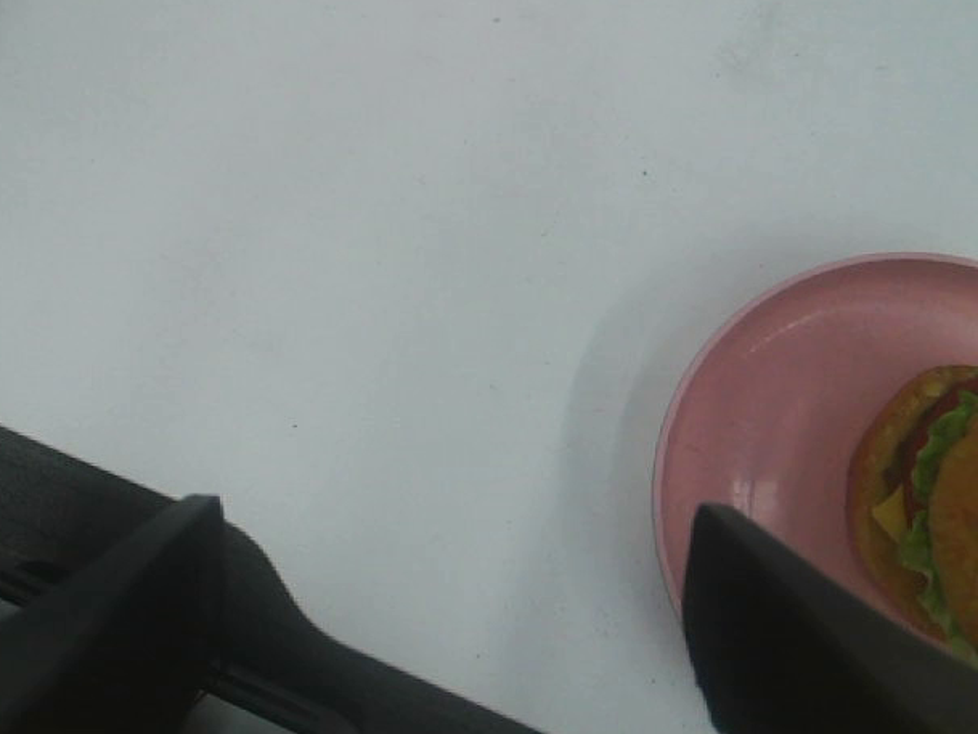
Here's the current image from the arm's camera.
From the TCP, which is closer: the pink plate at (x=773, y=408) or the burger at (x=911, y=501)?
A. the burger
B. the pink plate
A

